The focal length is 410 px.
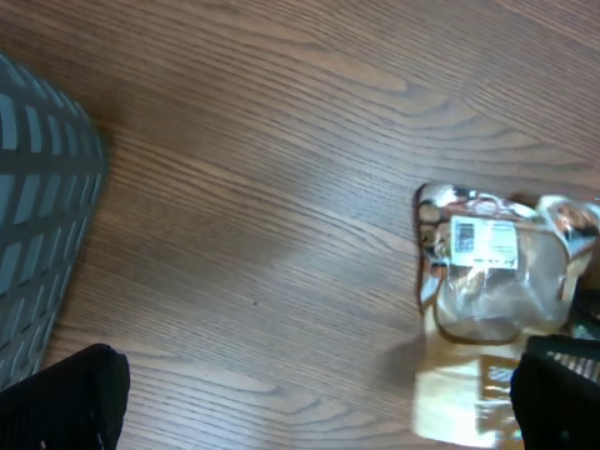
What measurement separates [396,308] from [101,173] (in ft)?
0.866

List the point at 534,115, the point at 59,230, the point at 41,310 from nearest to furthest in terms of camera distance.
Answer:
the point at 59,230, the point at 41,310, the point at 534,115

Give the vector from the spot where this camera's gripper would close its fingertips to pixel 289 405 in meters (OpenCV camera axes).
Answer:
(-0.013, 0.128, 0.268)

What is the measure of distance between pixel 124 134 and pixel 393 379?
311 millimetres

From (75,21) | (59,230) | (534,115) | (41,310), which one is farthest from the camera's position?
(534,115)

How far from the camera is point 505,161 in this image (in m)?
0.347

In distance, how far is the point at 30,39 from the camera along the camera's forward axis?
1.036 ft

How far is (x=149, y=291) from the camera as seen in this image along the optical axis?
1.130 ft

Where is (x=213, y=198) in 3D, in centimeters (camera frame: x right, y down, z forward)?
(-7.1, -2.2, 33.7)

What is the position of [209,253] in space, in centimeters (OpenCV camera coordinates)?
(-7.5, 2.3, 34.3)

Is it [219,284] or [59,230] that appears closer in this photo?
[59,230]

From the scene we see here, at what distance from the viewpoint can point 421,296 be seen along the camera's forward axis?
1.171 feet

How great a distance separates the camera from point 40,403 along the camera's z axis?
0.234 feet

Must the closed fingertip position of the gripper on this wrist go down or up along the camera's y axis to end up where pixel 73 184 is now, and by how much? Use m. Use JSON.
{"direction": "up", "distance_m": 0.058}

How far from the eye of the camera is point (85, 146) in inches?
10.05

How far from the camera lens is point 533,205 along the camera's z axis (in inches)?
13.88

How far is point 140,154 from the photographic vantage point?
1.083ft

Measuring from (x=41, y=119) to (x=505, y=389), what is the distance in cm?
41.5

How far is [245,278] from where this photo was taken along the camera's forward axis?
0.347 m

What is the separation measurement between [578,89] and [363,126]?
0.195 m

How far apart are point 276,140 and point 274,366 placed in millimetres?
195

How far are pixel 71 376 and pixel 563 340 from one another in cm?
31.3

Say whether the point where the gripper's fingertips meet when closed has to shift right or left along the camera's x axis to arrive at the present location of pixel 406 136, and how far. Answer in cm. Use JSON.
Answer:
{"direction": "right", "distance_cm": 8.7}

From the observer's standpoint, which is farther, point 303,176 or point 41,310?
point 303,176

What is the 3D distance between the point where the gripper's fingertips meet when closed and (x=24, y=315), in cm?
22.1

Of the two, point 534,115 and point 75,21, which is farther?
point 534,115

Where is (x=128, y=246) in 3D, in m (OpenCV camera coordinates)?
(-0.141, 0.018, 0.339)
